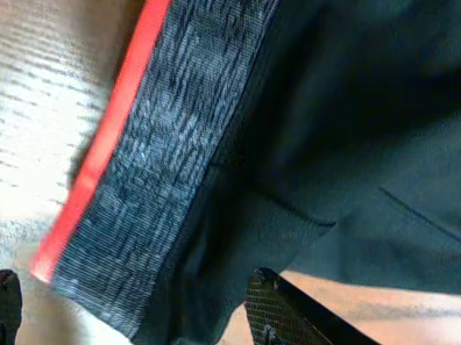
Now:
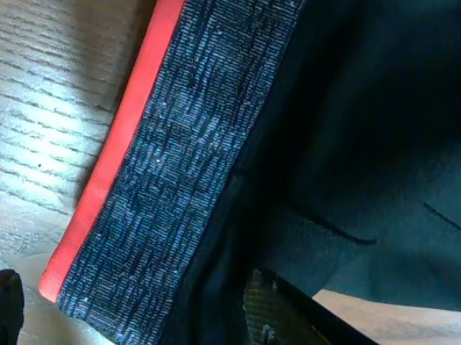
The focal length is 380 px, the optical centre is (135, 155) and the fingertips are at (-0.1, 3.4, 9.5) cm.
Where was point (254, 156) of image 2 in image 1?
[229, 150]
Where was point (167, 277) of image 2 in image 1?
[149, 261]
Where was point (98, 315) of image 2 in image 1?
[86, 295]
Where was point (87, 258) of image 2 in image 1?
[77, 243]
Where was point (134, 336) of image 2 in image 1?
[119, 314]
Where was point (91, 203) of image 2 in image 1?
[81, 194]
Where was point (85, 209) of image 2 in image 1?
[76, 199]
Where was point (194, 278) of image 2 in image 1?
[175, 261]
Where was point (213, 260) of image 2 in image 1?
[192, 245]
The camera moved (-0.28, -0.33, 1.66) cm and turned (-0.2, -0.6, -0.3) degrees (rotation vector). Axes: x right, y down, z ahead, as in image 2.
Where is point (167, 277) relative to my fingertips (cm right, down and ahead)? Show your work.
Same point in image 1: (149, 261)
Lens distortion: small
With the camera's turn undone = (149, 261) rotated by (0.2, 0.6, 0.3) degrees = (152, 260)
Parallax in y = 260 - 277 = -17 px
Pixels from centre = 260 - 155 = 105 px
Depth = (focal length * move down - pixels from centre * move ahead) / parallax = (380 * (-0.33) - 105 * 1.66) / (-17) = (-125.4 - 174.3) / (-17) = -299.7 / (-17) = 17.6 cm
Right of the camera = (x - centre x) * depth / focal length = (167 - 135) * 17.6 / 380 = 1.5 cm
Down from the camera = (y - centre y) * depth / focal length = (277 - 155) * 17.6 / 380 = 5.7 cm
From the fingertips = (right, down, depth) - fingertips = (1.5, 5.7, 17.6) - (-0.1, 3.4, 9.5) = (1.6, 2.3, 8.1) cm
Between the fingers? no
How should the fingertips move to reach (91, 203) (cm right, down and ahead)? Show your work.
Same point in image 1: (81, 194)
Lens distortion: small
With the camera's turn undone = (81, 194) rotated by (0.2, 0.6, 0.3) degrees = (85, 192)
Parallax in y = 192 - 203 = -11 px
Pixels from centre = 192 - 155 = 37 px
Depth = (focal length * move down - pixels from centre * move ahead) / parallax = (380 * (-0.33) - 37 * 1.66) / (-11) = (-125.4 - 61.42) / (-11) = -186.82 / (-11) = 17.0 cm
Right of the camera = (x - centre x) * depth / focal length = (91 - 135) * 17.0 / 380 = -2.0 cm
Down from the camera = (y - centre y) * depth / focal length = (203 - 155) * 17.0 / 380 = 2.1 cm
From the fingertips = (right, down, depth) - fingertips = (-2.0, 2.1, 17.0) - (-0.1, 3.4, 9.5) = (-1.9, -1.3, 7.5) cm
Between the fingers? no
